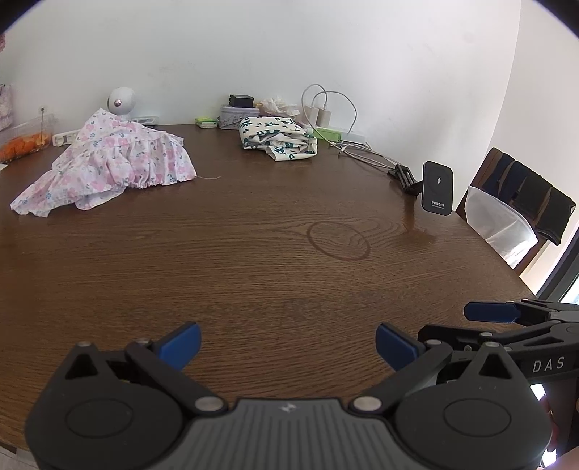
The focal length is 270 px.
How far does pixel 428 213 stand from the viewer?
0.449 meters

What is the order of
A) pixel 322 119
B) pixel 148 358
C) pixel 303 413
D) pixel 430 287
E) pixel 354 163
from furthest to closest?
pixel 322 119 → pixel 354 163 → pixel 430 287 → pixel 148 358 → pixel 303 413

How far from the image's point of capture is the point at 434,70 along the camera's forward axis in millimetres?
693

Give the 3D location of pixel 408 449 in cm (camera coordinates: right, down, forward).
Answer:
(2.4, 3.8, 4.1)

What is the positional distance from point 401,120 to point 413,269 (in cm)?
78.1

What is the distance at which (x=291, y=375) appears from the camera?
0.175 meters

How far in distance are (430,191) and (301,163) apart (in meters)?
0.250

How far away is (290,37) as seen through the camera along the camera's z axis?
572 mm

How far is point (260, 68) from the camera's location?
2.041ft

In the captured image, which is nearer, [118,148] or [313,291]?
[313,291]

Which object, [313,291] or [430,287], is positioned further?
[430,287]

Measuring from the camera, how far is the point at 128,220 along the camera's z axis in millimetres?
273

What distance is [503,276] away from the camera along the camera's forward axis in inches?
13.28

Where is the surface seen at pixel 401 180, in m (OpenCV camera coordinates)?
(0.246, -0.178, 0.536)

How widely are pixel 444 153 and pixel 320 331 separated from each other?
3.621ft

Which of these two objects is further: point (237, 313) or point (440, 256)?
point (440, 256)

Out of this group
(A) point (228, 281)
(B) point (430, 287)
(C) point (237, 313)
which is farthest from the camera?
(B) point (430, 287)

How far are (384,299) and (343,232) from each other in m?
0.113

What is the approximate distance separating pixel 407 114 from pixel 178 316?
0.989 m

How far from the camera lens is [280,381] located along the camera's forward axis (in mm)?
170

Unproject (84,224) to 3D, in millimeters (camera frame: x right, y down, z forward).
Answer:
(-247, -46, 254)

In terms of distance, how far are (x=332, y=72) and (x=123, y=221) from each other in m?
0.744

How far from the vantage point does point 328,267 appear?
0.273 m
